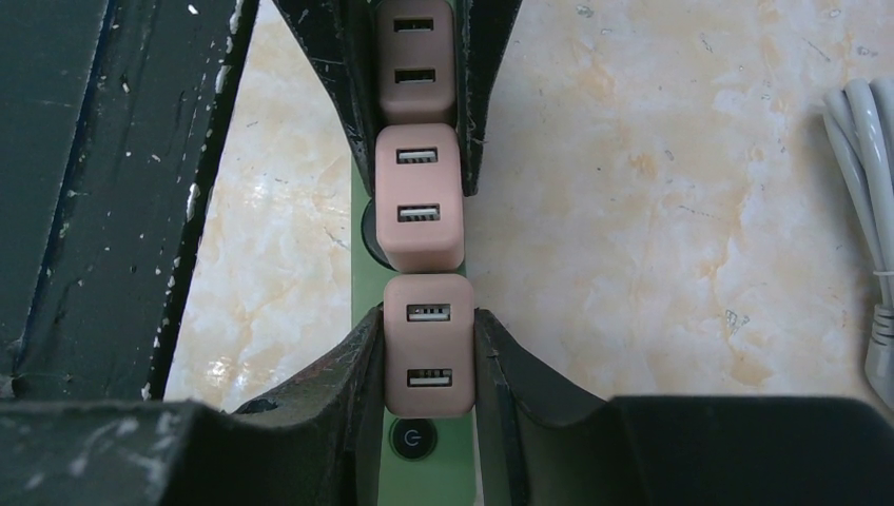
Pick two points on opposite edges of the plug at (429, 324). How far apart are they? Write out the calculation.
True span ≈ 3.9 cm
Endpoints: (429, 274), (429, 416)
Span in pixels = 416 − 274 = 142 px
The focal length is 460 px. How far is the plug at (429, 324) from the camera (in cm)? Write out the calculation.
Depth = focal length × true span ÷ span in pixels = 460 × 3.9 ÷ 142 = 12.6 cm
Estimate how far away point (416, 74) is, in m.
0.141
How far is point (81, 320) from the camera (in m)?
0.218
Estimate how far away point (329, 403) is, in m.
0.074
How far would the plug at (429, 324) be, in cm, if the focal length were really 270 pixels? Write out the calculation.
Depth = focal length × true span ÷ span in pixels = 270 × 3.9 ÷ 142 = 7.4 cm
